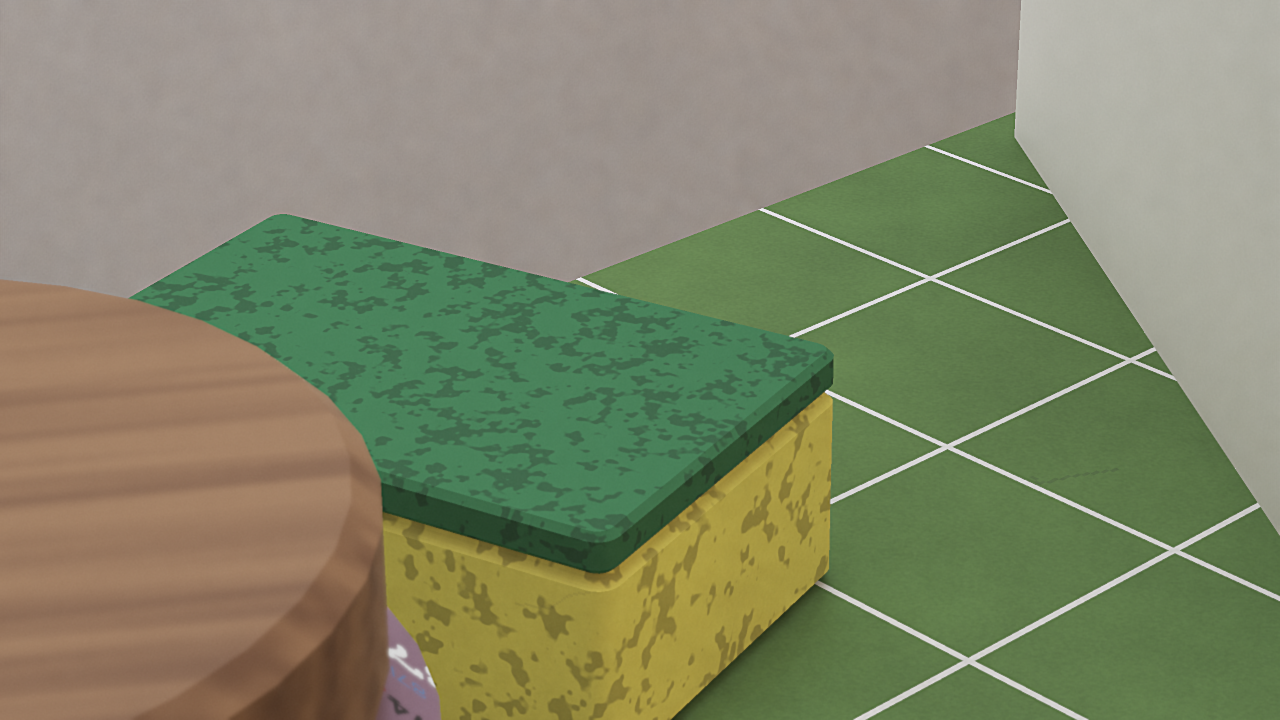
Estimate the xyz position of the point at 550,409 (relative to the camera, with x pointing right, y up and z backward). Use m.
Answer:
(-0.012, -0.007, -0.405)

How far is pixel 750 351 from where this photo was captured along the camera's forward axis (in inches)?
16.54

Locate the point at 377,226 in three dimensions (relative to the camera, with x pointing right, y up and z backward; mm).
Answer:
(-72, 36, -832)

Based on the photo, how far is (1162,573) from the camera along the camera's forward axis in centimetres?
43.7

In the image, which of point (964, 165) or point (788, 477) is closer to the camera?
point (788, 477)

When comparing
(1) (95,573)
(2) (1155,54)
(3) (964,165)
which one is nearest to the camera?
(1) (95,573)

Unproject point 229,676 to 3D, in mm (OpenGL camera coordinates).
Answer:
(-25, -19, -184)

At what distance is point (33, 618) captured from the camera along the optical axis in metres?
0.189

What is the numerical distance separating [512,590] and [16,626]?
198 millimetres

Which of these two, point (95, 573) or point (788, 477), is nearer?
point (95, 573)

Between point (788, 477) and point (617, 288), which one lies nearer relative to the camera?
point (788, 477)

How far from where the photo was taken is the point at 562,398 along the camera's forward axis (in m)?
0.408

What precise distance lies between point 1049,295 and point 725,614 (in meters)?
0.137

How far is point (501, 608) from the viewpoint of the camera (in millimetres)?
386

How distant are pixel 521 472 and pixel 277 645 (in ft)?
0.662

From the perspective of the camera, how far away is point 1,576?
7.62 inches

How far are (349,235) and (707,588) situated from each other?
9.1cm

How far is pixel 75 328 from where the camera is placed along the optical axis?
226 millimetres

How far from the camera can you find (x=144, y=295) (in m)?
0.438

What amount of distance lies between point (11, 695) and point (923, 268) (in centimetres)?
36.5

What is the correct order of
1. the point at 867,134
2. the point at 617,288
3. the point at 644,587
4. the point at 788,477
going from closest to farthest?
the point at 644,587, the point at 788,477, the point at 617,288, the point at 867,134

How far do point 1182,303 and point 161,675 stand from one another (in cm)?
32.7

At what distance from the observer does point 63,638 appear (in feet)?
0.612
